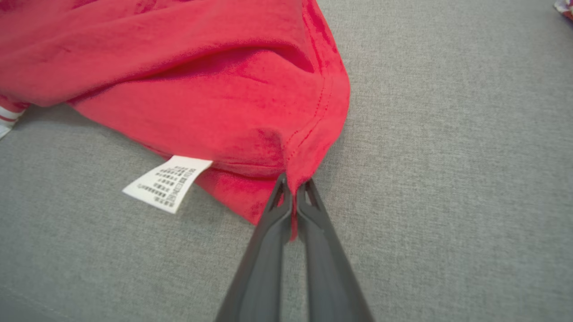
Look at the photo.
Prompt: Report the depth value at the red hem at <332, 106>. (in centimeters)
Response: The distance from the camera to the red hem at <332, 106> is 13.6 cm.

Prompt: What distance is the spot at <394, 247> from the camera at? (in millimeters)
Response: In camera coordinates, the spot at <394, 247> has a depth of 115 mm.

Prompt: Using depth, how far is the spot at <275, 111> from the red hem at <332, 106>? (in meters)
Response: Measured point to point, the spot at <275, 111> and the red hem at <332, 106> are 0.035 m apart.

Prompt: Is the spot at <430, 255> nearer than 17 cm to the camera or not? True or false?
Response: True

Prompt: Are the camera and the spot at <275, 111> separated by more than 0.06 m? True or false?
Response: True

